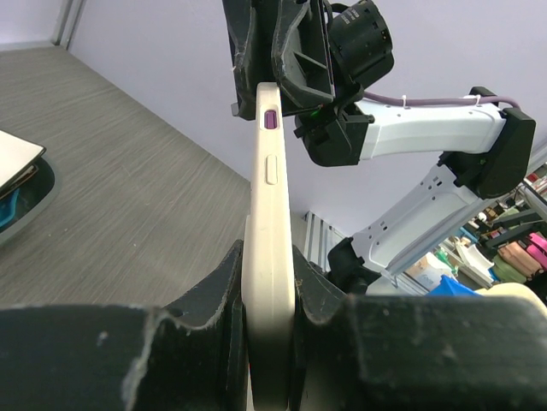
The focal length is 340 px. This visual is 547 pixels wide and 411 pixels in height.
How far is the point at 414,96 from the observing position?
2.358ft

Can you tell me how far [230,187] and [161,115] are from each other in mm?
267

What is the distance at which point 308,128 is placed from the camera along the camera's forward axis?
346 mm

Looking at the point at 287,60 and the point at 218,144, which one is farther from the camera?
the point at 218,144

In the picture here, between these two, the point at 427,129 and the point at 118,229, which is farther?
the point at 118,229

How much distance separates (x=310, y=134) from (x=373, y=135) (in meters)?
0.073

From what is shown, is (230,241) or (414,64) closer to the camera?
(230,241)

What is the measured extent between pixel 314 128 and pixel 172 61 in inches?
22.27

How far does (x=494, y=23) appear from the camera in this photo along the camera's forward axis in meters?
0.637

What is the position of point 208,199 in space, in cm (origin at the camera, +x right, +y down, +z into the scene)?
(-13.4, -1.7, 67.9)

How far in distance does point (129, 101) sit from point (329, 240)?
0.583 metres

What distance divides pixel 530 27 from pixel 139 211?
31.14 inches

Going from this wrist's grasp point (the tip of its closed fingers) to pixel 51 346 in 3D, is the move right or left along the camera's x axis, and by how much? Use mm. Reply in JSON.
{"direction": "left", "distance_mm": 18}

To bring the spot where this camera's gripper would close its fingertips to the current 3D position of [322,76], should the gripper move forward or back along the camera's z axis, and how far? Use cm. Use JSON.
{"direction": "forward", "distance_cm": 8.2}

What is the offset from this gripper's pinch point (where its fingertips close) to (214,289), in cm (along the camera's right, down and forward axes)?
(-1.3, 0.4, -6.0)

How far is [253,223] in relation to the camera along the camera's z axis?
96 millimetres

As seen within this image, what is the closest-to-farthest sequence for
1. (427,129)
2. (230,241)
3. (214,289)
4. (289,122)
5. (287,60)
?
(214,289), (287,60), (427,129), (230,241), (289,122)

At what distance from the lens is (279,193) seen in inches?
4.09

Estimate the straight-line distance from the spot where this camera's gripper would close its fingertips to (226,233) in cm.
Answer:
49.6

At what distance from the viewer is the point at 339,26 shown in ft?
0.984

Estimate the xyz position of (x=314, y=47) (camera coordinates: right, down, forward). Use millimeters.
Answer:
(28, -111, 233)

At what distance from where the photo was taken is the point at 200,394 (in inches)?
2.02

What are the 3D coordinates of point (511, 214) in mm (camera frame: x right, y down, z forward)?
(954, 29, 1335)

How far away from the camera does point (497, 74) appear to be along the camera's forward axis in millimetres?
678

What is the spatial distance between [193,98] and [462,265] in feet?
3.827

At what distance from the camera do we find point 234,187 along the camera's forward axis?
2.533 feet

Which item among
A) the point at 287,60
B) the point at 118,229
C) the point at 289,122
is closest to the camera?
the point at 287,60
